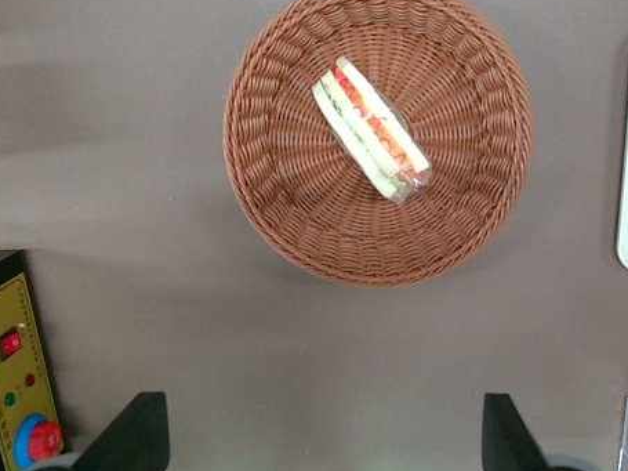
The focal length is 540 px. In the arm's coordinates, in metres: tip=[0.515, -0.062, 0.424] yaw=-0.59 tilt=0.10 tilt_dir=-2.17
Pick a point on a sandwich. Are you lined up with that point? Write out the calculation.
Sandwich: at (370, 129)
Going straight down, the gripper lands at: (355, 176)
Gap right in the picture ≈ 0.015 m
Gap up in the picture ≈ 0.055 m
Picture right, in the arm's axes = (cos(yaw), sin(yaw)) = (cos(-0.59), sin(-0.59)) = (0.831, -0.556)
Picture up, in the arm's axes = (-sin(yaw), cos(yaw)) = (0.556, 0.831)
Move = gap right × picture right + gap up × picture up = 0.015 × (0.831, -0.556) + 0.055 × (0.556, 0.831) = (0.043, 0.037) m
Goal = tip + move = (0.515, -0.062) + (0.043, 0.037) = (0.558, -0.025) m
Distance to move = √(0.043² + 0.037²) = 0.057 m
Lined up (within 0.02 m)? 0.057 ≥ 0.02, so no
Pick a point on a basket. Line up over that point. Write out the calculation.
Basket: at (469, 214)
Going straight down, the gripper lands at: (355, 176)
Gap right in the picture ≈ 0.117 m
Gap up in the picture ≈ -0.038 m
Picture right, in the arm's axes = (cos(yaw), sin(yaw)) = (cos(-0.59), sin(-0.59)) = (0.831, -0.556)
Picture up, in the arm's axes = (-sin(yaw), cos(yaw)) = (0.556, 0.831)
Move = gap right × picture right + gap up × picture up = 0.117 × (0.831, -0.556) + (-0.038) × (0.556, 0.831) = (0.076, -0.097) m
Goal = tip + move = (0.515, -0.062) + (0.076, -0.097) = (0.591, -0.159) m
Distance to move = √(0.076² + (-0.097)²) = 0.123 m
Lined up before moving (within 0.02 m)? 0.123 ≥ 0.02, so no
